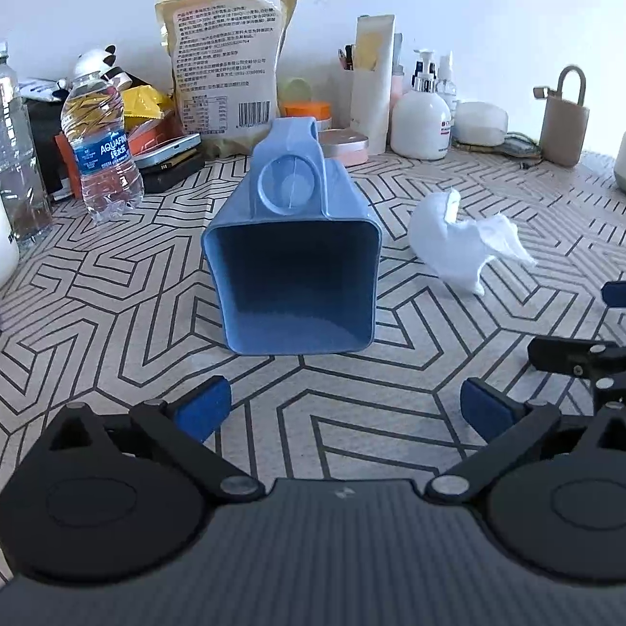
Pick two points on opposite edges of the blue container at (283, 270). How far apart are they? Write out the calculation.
True span ≈ 7.1 cm
Edge pixels: (202, 236), (381, 236)
Span in pixels = 381 − 202 = 179 px
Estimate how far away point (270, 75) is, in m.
0.361
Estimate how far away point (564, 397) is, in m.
0.154
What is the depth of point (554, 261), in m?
0.253
